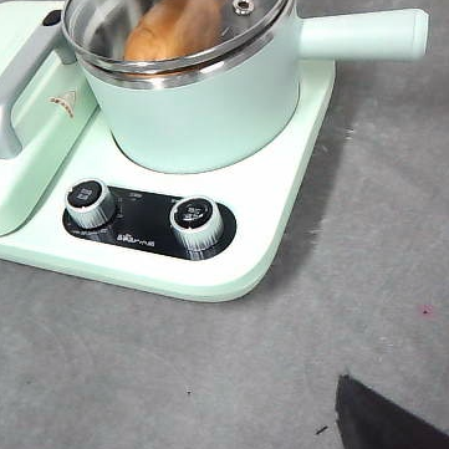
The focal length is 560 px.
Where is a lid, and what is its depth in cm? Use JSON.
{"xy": [122, 27], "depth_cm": 40.0}
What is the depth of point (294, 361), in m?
0.370
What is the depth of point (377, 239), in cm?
40.6
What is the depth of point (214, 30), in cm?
38.7
